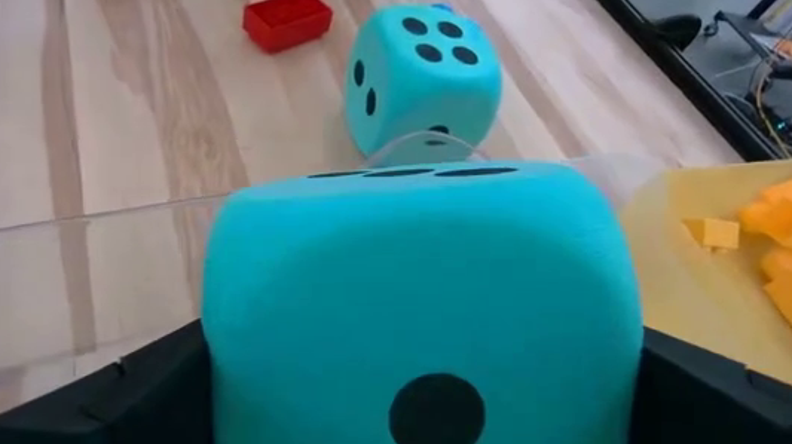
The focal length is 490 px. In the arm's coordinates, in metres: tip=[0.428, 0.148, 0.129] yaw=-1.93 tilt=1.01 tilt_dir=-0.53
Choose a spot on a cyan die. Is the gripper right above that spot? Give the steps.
Cyan die: at (424, 70)
Spot straight below the gripper: (417, 324)
Gap right in the picture ≈ 0.037 m
Gap up in the picture ≈ 0.194 m
Picture right, in the arm's axes = (cos(yaw), sin(yaw)) = (cos(-1.93), sin(-1.93)) = (-0.352, -0.936)
Picture up, in the arm's axes = (-sin(yaw), cos(yaw)) = (0.936, -0.352)
Move = gap right × picture right + gap up × picture up = 0.037 × (-0.352, -0.936) + 0.194 × (0.936, -0.352) = (0.169, -0.103) m
Target = tip + move = (0.428, 0.148) + (0.169, -0.103) = (0.597, 0.045) m
Distance to move = √(0.169² + (-0.103)²) = 0.198 m
Lined up (within 0.02 m)? 0.198 ≥ 0.02, so no
